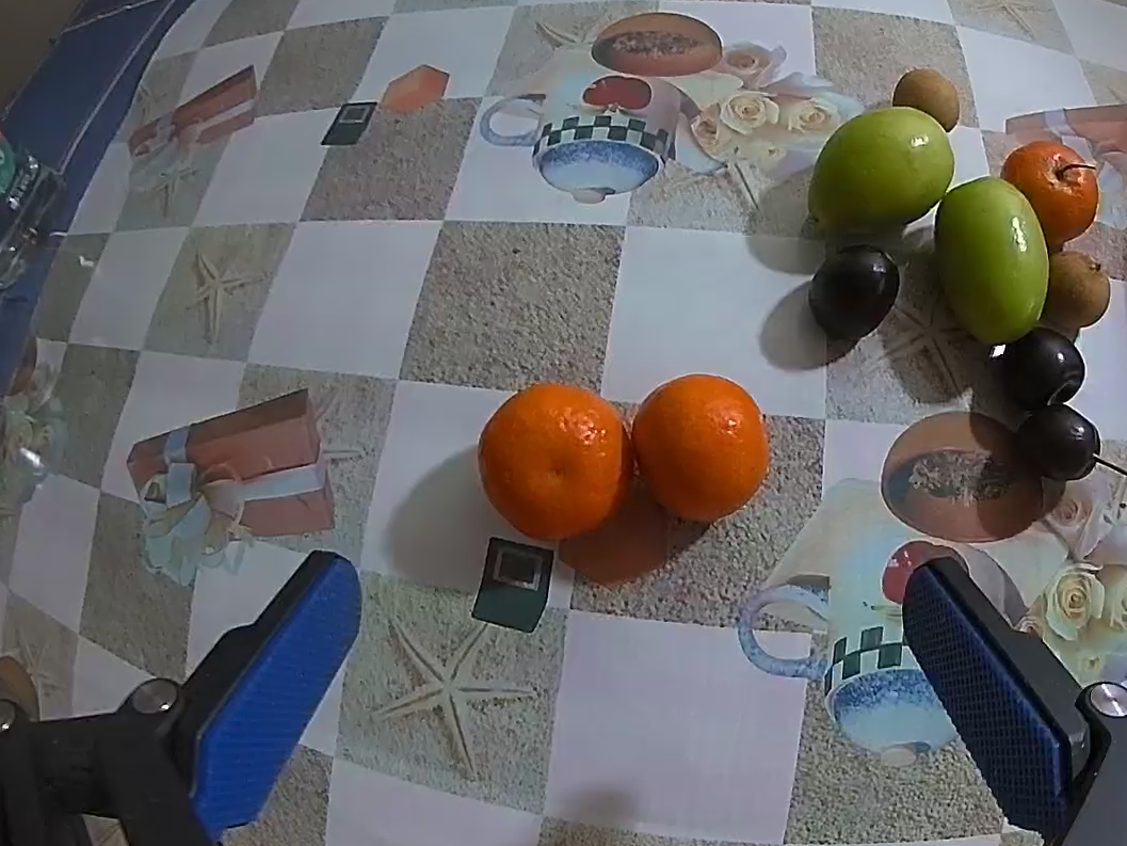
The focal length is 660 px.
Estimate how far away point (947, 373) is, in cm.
18.7
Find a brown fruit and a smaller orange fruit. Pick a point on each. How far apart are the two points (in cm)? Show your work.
Brown fruit: pixel (920, 88), depth ≈ 20.4 cm
Smaller orange fruit: pixel (701, 444), depth ≈ 15.5 cm
Gap across the image ≈ 14.8 cm
Depth gap = 20.4 − 15.5 = 4.9 cm
Straight-line distance = √(gap across the image² + depth gap²) = √(14.8² + 4.9²) = 15.6 cm
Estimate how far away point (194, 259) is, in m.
0.238
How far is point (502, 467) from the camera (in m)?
0.158
